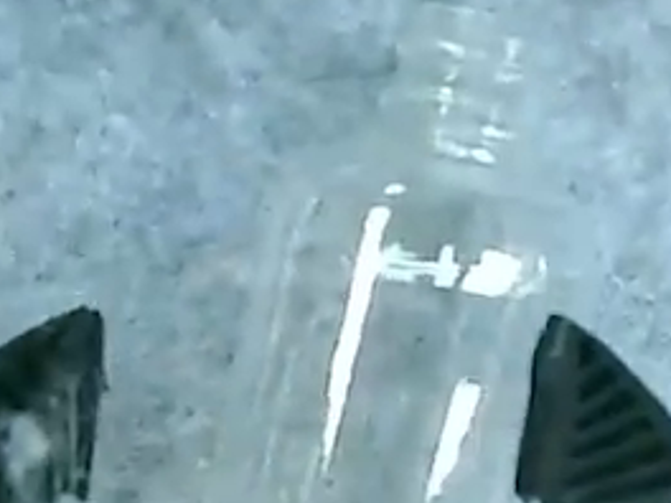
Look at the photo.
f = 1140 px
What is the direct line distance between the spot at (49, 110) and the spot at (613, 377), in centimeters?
Around 8.0 centimeters.
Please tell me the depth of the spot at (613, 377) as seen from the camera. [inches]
Around 4.7 inches.
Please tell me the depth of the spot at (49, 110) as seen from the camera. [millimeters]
Around 152 millimeters.
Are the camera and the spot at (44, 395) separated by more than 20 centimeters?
No.
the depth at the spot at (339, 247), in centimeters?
Around 16.4 centimeters.
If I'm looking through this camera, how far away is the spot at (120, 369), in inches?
Around 6.6 inches.
